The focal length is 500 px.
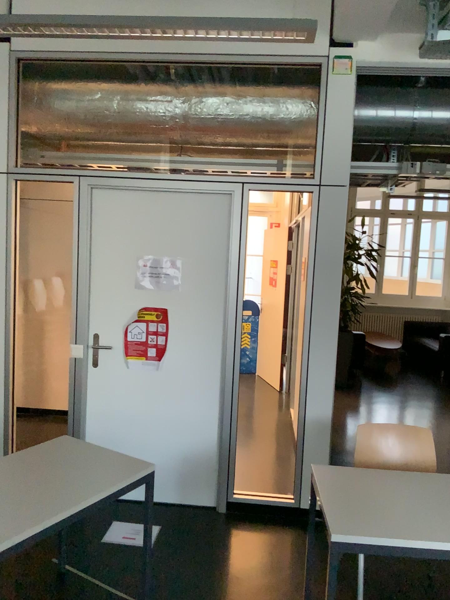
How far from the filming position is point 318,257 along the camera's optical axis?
306cm

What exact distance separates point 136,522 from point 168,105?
2.70 m

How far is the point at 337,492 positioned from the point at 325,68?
235 cm

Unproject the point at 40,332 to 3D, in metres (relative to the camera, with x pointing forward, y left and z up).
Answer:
(4.82, 1.78, -0.38)

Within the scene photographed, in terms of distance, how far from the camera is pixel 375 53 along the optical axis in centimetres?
295

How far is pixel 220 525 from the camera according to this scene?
3.10m

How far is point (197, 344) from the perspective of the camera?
3285 mm

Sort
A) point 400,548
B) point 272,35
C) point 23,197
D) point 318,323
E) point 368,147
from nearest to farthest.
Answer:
point 400,548 < point 272,35 < point 318,323 < point 368,147 < point 23,197

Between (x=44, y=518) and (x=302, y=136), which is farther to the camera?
(x=302, y=136)

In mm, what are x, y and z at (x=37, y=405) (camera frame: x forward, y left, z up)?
(4910, 1837, -1103)

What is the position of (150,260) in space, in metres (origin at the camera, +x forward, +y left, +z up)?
(3.26, 0.48, 0.22)

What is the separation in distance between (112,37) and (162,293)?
1532 millimetres

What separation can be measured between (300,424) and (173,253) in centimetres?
138

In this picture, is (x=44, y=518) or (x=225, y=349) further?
(x=225, y=349)

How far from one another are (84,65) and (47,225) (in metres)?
1.94

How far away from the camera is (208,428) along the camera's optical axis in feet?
10.9

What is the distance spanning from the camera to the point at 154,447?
335 centimetres

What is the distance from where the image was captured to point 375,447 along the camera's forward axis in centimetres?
267

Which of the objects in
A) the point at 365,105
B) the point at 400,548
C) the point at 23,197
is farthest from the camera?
the point at 23,197

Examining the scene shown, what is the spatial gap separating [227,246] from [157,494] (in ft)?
5.68

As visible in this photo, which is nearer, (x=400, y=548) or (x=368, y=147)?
(x=400, y=548)

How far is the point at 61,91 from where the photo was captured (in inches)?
135

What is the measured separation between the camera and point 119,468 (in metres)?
2.20
